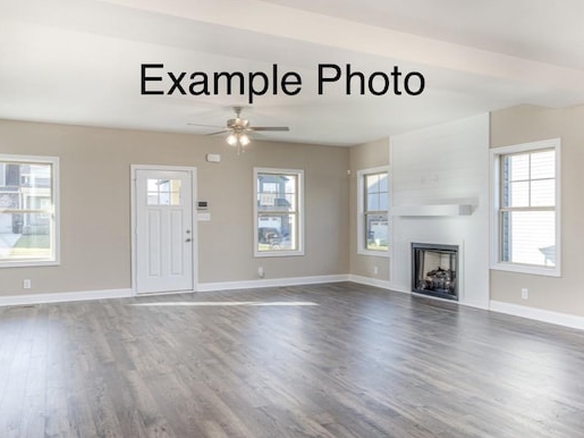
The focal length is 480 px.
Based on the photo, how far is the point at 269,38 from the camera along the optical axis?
3239 millimetres

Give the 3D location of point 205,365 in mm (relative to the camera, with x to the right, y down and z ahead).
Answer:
(-688, 1175, 3860)

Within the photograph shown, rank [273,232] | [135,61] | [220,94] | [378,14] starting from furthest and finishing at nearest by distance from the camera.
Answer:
[273,232]
[220,94]
[135,61]
[378,14]

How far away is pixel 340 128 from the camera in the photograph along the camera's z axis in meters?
7.23

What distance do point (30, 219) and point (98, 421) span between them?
4906 mm

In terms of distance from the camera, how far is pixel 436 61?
12.6 ft

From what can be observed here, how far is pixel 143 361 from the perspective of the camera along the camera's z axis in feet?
13.1

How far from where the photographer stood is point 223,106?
5783mm

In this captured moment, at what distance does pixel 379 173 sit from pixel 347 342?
14.4 feet

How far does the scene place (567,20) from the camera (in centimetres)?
344

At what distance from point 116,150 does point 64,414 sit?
5.01 meters

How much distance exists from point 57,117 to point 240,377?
15.4ft

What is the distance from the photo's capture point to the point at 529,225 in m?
5.74

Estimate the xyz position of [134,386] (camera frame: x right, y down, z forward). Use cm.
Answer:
(-111, 118, 340)

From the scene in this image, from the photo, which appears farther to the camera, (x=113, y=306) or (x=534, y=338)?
(x=113, y=306)

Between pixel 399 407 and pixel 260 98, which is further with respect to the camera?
pixel 260 98

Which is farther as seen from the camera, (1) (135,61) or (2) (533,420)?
(1) (135,61)

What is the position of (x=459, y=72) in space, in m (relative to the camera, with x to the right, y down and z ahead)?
(1.40, -1.23, 3.99)

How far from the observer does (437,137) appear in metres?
6.97

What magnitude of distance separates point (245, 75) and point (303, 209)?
14.0 ft

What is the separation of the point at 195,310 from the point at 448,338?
318cm

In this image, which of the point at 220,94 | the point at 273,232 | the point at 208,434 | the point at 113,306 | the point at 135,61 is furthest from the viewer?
the point at 273,232

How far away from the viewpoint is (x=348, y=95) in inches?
208
